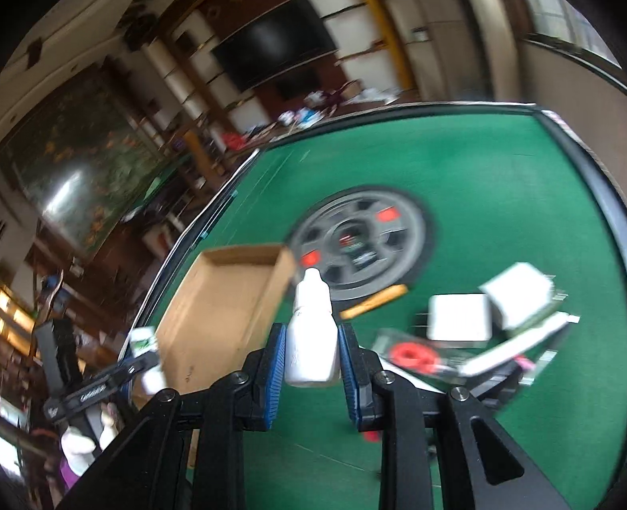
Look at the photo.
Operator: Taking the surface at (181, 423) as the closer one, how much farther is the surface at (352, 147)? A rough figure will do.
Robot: Relative to the camera, the surface at (352, 147) is deeper than the surface at (181, 423) by 45 centimetres.
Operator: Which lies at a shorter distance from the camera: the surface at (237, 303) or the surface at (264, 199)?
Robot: Of the surface at (237, 303) and the surface at (264, 199), nearest the camera position is the surface at (237, 303).
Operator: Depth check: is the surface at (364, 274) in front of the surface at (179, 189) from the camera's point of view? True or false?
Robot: True.
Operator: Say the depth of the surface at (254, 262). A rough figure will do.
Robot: The surface at (254, 262) lies at roughly 36 centimetres from the camera.
